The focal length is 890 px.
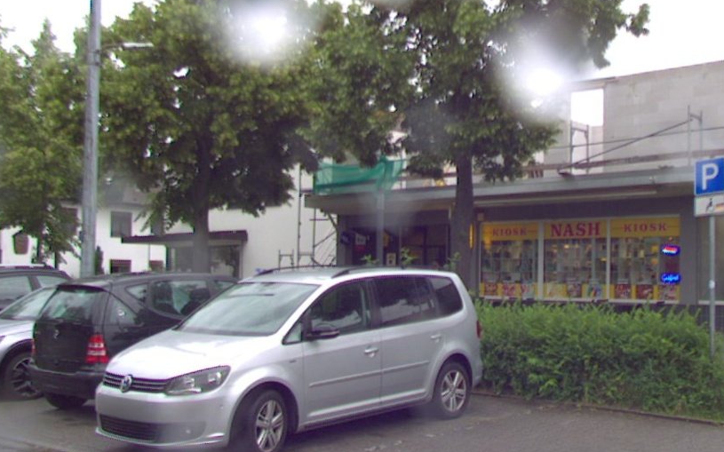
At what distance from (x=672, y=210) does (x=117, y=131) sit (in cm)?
1315

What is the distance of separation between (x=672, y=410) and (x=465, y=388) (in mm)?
2312

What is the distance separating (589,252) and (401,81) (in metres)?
9.16

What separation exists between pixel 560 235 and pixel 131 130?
36.3 ft

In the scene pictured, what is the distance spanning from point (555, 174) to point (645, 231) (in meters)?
2.79

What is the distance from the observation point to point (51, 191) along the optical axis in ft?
96.5

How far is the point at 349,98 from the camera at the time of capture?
53.0 ft

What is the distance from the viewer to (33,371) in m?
10.1

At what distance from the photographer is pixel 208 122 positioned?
948 inches

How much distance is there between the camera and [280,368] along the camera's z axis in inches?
304

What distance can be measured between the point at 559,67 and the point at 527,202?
22.2 feet

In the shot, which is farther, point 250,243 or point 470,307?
point 250,243

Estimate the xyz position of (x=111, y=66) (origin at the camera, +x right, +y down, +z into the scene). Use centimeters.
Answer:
(-566, -353, 2078)

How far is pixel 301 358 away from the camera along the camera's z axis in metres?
7.83

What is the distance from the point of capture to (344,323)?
1002cm

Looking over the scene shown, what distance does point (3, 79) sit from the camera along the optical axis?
100.0 ft

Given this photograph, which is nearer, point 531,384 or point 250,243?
point 531,384

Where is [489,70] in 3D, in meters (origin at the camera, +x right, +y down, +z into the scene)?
(2.45, -2.87, 16.81)

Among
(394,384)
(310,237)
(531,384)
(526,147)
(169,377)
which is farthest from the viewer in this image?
(310,237)

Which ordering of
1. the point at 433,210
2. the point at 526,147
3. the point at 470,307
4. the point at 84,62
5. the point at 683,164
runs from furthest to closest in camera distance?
the point at 433,210 > the point at 84,62 > the point at 683,164 > the point at 526,147 > the point at 470,307

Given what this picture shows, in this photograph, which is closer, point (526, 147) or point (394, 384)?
point (394, 384)

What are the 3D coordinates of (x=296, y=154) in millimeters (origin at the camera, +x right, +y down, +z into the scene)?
(-1690, -1832, 23460)

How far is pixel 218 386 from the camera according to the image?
24.4 ft
